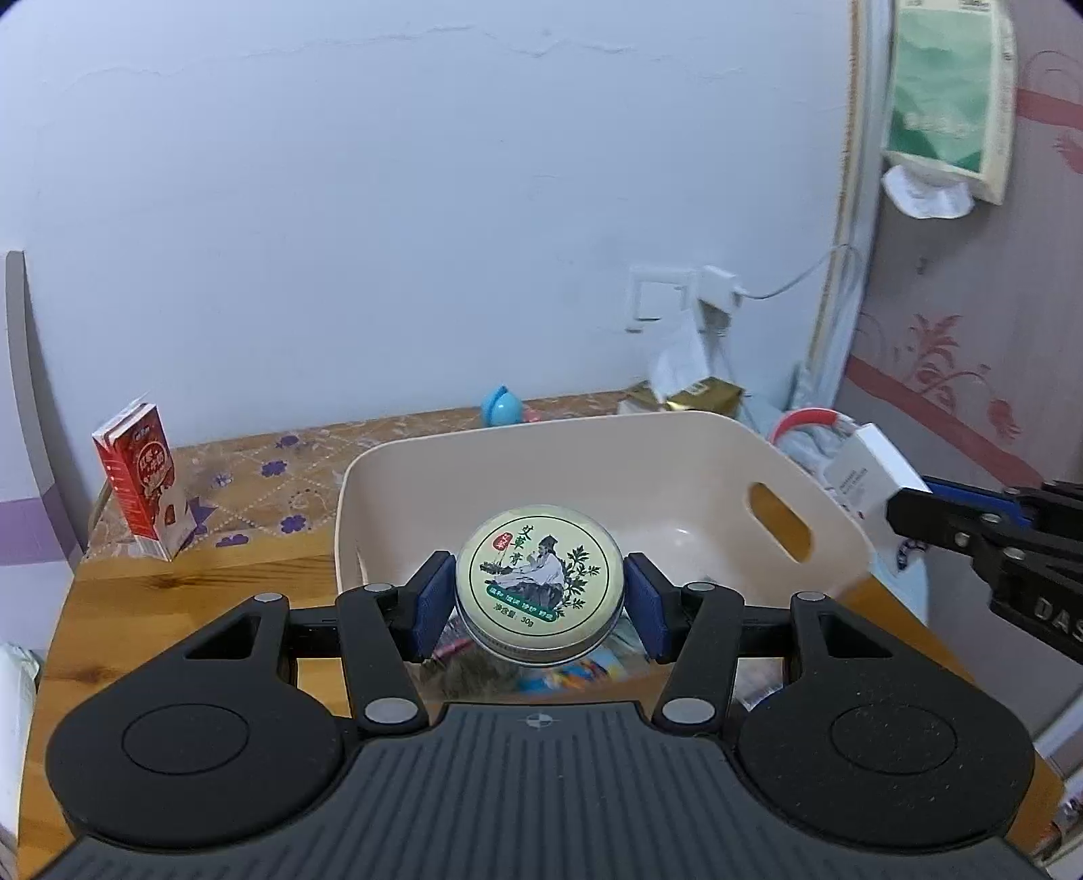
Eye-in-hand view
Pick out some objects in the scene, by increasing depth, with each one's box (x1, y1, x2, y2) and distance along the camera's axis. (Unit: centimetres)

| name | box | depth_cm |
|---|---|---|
| red carton | [92, 399, 195, 561] | 30.3 |
| white plastic bin | [335, 412, 870, 607] | 42.1 |
| blue toy | [480, 385, 524, 427] | 51.4 |
| white power adapter | [692, 265, 739, 315] | 62.9 |

